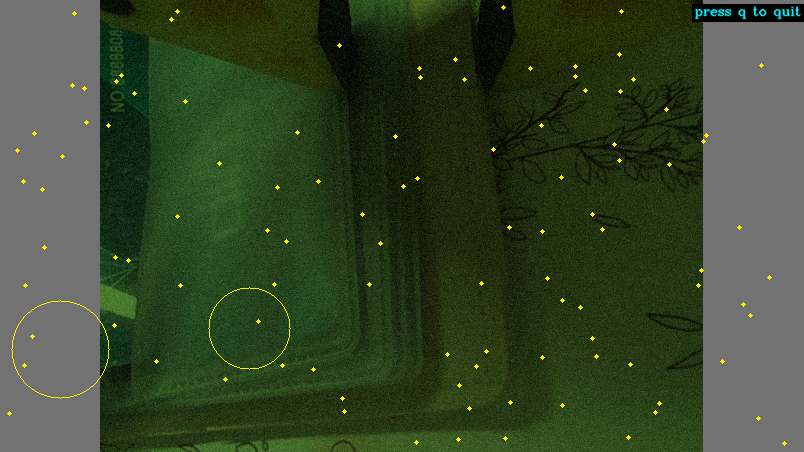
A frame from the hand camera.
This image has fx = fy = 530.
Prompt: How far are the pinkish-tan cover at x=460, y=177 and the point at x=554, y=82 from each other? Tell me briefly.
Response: Close to 2.4cm.

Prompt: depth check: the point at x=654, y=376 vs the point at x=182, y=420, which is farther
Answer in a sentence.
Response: The point at x=182, y=420 is further away.

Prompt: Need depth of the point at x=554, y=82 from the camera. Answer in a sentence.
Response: I'd say 8.9cm.

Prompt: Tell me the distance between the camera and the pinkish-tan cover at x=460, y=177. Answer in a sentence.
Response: I'd estimate 8.4cm.

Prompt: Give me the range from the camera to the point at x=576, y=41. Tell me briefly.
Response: 7.3cm from the camera.

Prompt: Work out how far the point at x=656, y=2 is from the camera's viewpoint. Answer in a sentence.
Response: That's 6.3cm.

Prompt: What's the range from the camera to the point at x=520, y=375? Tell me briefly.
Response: 7.7cm, roughly.

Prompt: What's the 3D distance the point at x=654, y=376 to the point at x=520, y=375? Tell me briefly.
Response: 1.9cm

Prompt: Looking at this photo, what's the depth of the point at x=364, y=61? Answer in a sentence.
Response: It's 9.5cm away.

